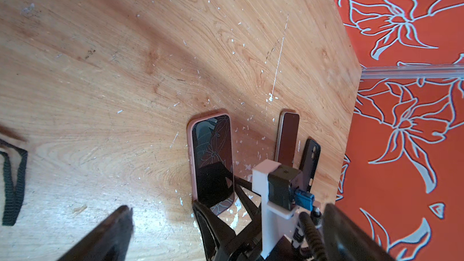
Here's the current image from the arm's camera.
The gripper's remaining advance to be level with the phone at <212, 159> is 16 centimeters.
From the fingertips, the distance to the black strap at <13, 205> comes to 18 centimeters.
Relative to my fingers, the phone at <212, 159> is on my left.
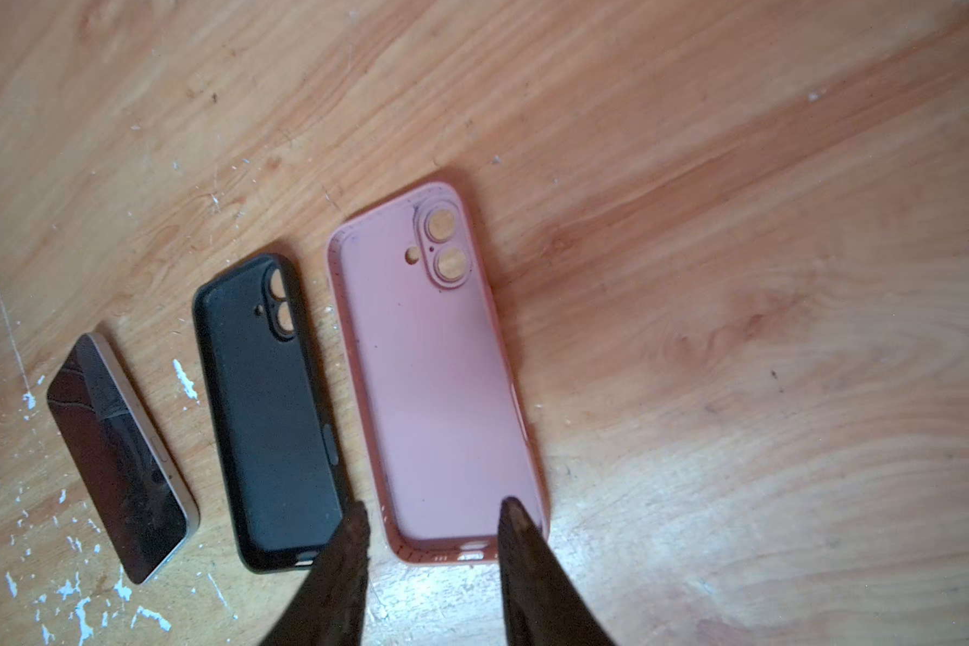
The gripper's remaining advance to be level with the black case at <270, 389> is 10 centimeters.
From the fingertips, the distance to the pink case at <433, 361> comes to 8 centimeters.
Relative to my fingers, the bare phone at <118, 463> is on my left.
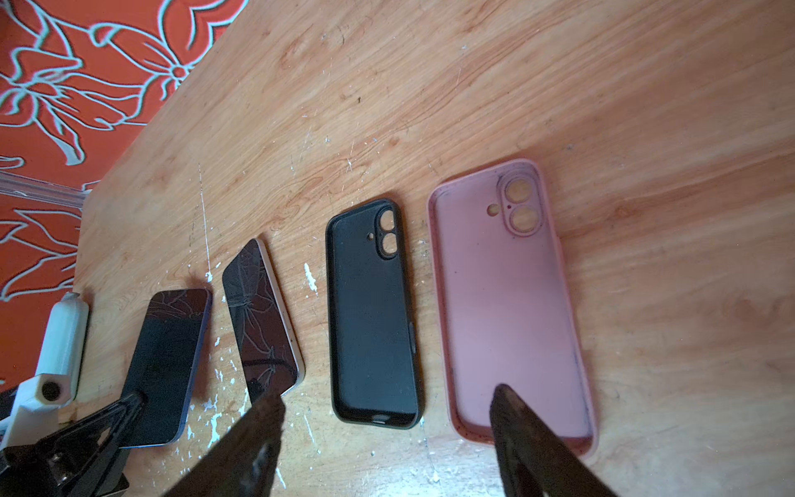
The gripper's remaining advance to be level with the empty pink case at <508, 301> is 7 centimeters.
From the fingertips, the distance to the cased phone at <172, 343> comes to 35 centimeters.
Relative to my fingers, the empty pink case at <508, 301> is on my right.
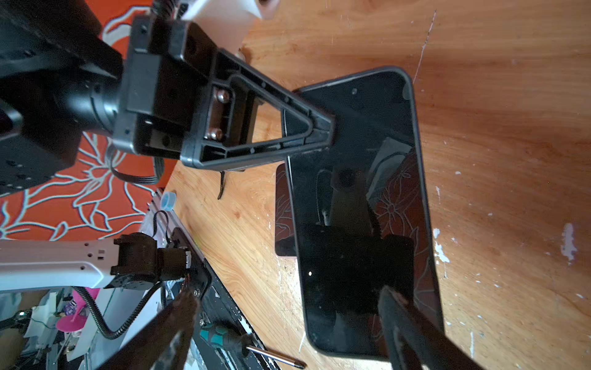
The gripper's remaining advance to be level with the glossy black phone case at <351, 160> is 5 centimeters.
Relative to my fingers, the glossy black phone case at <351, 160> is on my right.
